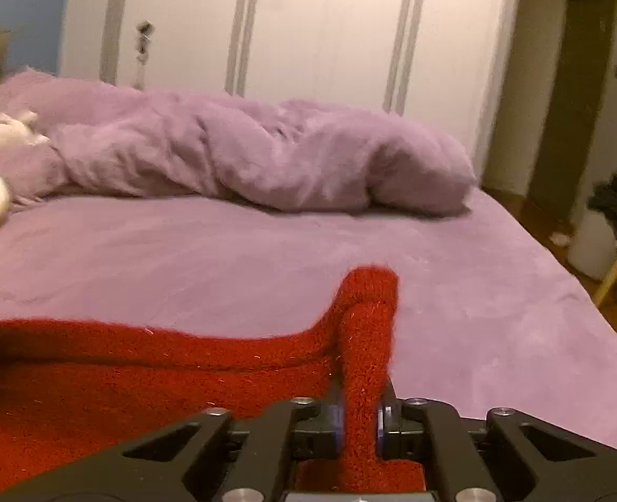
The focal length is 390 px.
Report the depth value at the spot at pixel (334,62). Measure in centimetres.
174.3 centimetres
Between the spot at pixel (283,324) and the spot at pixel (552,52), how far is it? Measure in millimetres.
3731 millimetres
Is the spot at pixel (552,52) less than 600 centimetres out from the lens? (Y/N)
Y
